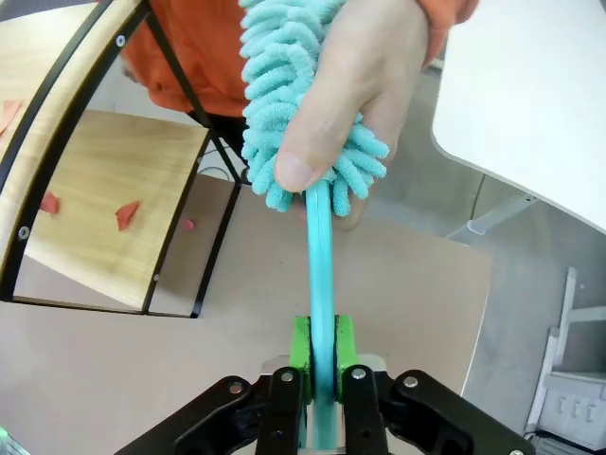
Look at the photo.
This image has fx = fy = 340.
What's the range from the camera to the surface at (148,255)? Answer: From where the picture was taken, the surface at (148,255) is about 312 millimetres away.
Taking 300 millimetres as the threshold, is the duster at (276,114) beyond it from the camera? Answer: no
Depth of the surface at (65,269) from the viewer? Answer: From the viewpoint of this photo, the surface at (65,269) is 312 millimetres away.
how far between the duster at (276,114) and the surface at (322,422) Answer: Between the duster at (276,114) and the surface at (322,422), the distance is 127 millimetres.
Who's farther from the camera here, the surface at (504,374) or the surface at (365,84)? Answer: Looking at the surface at (504,374) and the surface at (365,84), the one further back is the surface at (504,374).
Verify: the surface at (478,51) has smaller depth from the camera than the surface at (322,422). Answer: no
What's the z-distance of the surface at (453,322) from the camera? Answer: The z-distance from the camera to the surface at (453,322) is 441 millimetres.
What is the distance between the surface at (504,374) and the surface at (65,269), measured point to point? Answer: The distance of the surface at (504,374) from the surface at (65,269) is about 1510 millimetres.
